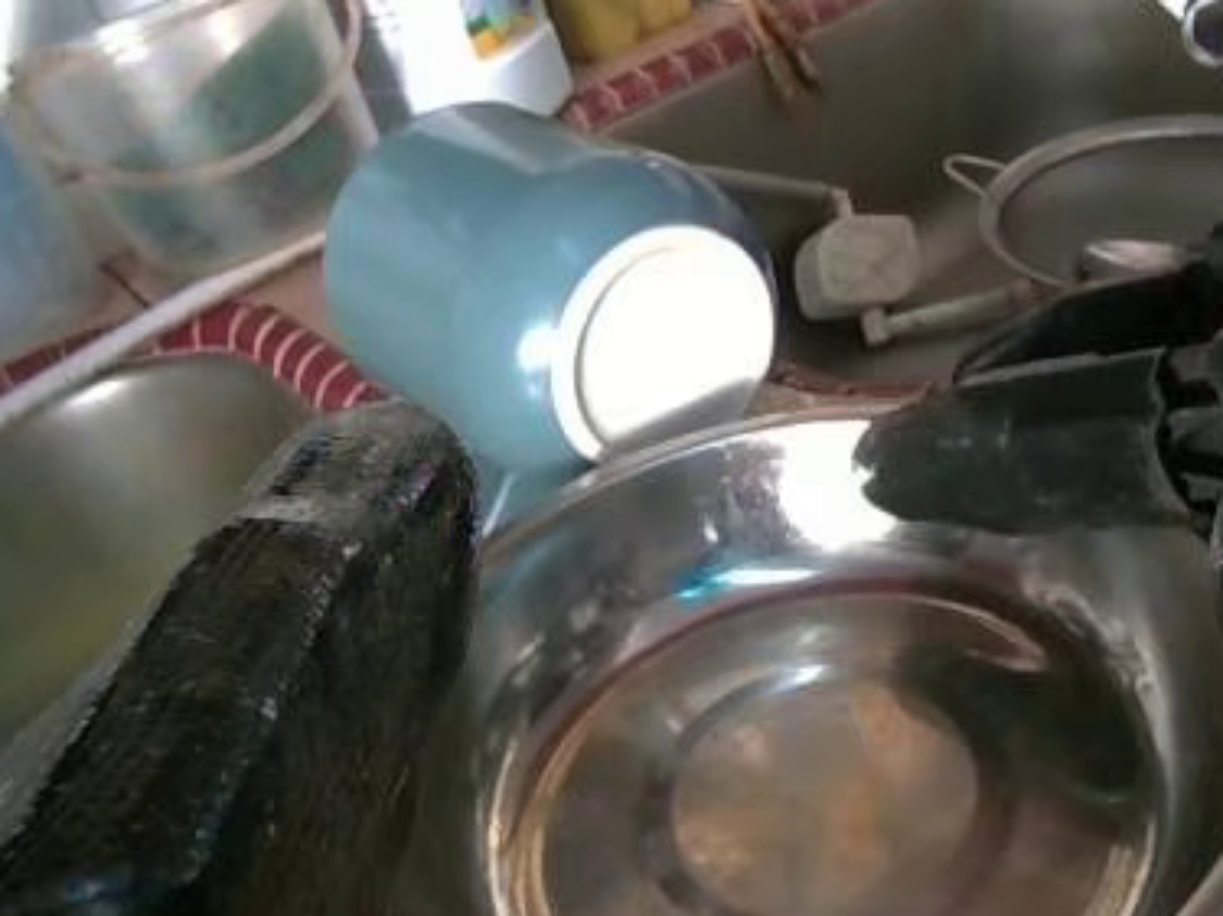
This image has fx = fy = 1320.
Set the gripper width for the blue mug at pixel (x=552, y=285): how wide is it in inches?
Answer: 3.1 inches
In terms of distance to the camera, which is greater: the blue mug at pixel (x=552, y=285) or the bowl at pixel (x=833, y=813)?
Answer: the blue mug
